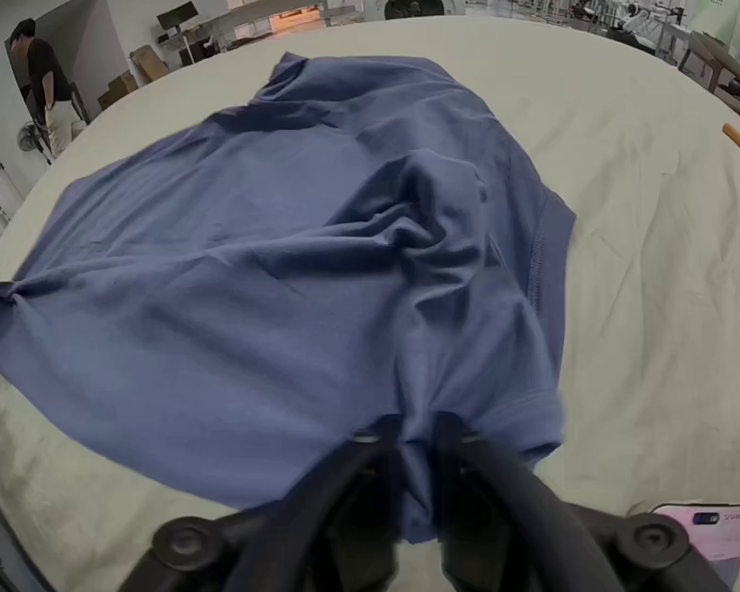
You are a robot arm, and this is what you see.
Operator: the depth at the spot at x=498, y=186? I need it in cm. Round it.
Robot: 16 centimeters
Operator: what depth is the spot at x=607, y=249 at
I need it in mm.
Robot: 134 millimeters
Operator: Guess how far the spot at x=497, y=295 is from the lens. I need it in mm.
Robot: 163 millimeters
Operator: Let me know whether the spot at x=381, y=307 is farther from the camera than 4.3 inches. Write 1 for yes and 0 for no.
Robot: 1
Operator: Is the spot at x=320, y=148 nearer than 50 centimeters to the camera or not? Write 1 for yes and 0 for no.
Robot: 1
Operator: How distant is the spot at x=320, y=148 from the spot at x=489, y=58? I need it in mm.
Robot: 305 millimeters
